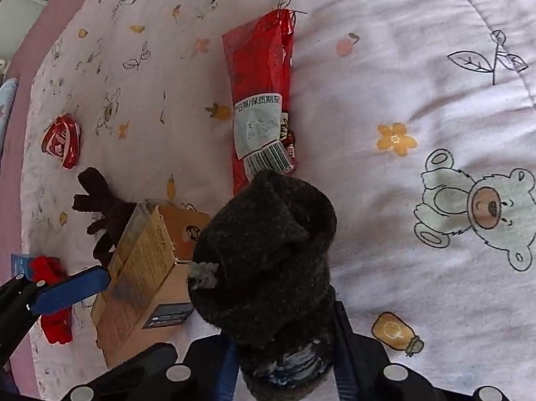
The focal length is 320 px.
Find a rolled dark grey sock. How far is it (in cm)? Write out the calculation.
Location: (270, 258)
Endpoints: (187, 287), (333, 289)
Span in the image = sqrt((333 - 187)^2 + (289 - 287)^2) = 146 px
True span: about 4.6 cm
Depth = focal length * true span / span in the image = 320 * 4.6 / 146 = 10.1 cm
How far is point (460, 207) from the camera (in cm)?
11.7
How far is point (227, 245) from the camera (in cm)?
9.4
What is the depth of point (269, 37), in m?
0.15
